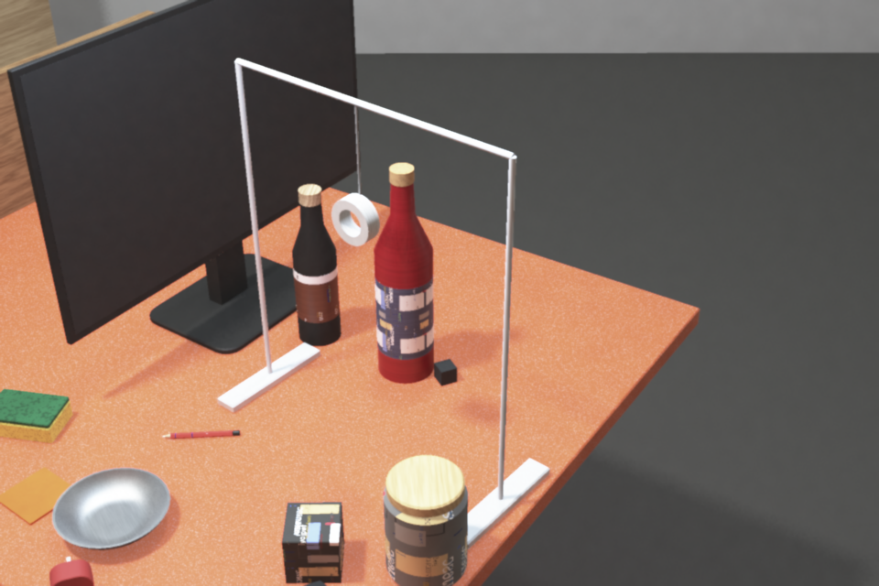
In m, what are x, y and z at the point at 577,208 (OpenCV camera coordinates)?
(0.419, -0.258, 3.499)

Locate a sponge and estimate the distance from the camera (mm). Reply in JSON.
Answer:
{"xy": [33, 415], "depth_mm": 1430}

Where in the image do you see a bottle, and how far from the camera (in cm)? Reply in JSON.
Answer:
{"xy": [315, 274], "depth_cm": 153.8}

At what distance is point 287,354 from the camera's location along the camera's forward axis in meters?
1.567

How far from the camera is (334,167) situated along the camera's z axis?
1779 millimetres

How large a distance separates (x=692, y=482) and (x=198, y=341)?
128.9 centimetres

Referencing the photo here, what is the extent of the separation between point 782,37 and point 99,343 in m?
3.604

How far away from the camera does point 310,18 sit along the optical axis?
1621 mm

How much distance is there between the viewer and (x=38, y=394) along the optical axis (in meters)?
1.465

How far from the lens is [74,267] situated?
1.399m

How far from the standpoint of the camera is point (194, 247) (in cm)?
156.9

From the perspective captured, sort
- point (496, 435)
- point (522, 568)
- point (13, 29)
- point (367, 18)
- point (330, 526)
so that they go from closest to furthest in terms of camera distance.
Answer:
1. point (330, 526)
2. point (496, 435)
3. point (522, 568)
4. point (13, 29)
5. point (367, 18)

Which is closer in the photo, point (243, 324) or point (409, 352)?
point (409, 352)

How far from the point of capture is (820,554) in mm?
2303

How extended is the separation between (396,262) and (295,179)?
345 millimetres

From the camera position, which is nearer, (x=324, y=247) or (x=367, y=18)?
(x=324, y=247)

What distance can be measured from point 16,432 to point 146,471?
20.2 centimetres

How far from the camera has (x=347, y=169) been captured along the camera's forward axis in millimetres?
1809

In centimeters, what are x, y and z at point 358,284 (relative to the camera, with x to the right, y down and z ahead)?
(-12.2, -1.3, 173.7)
